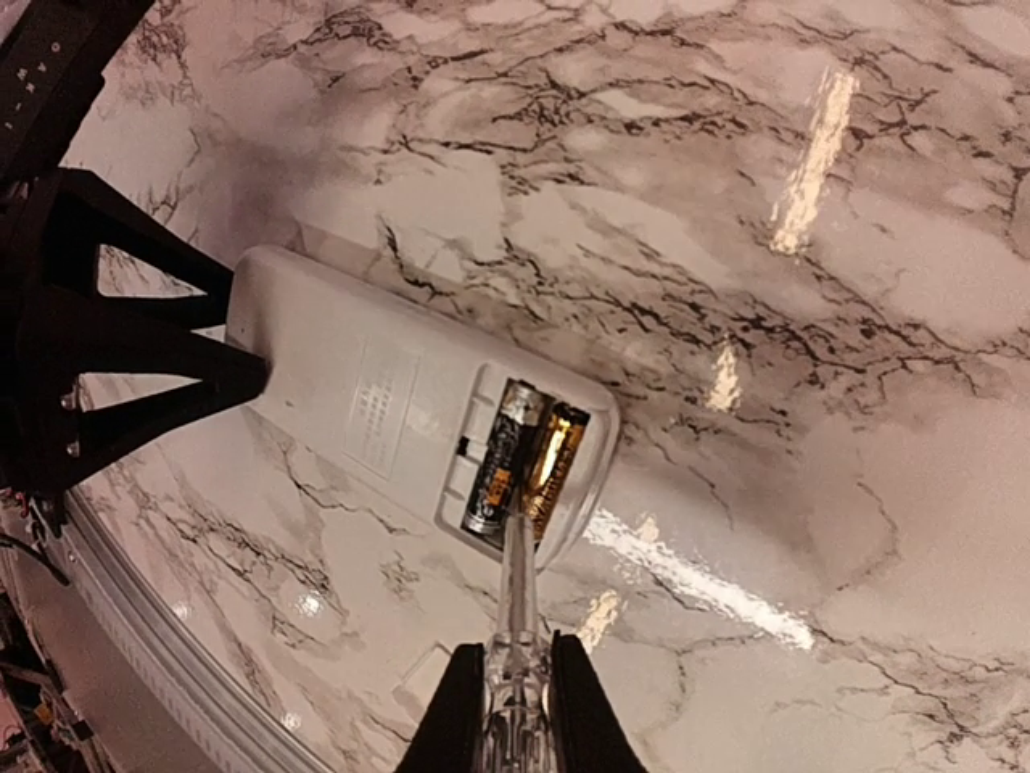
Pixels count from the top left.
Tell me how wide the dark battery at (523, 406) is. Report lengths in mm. 11
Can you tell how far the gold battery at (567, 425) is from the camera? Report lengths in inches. 5.0
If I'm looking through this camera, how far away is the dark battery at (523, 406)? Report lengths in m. 0.130
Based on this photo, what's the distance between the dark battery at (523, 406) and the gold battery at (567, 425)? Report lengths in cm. 1.1
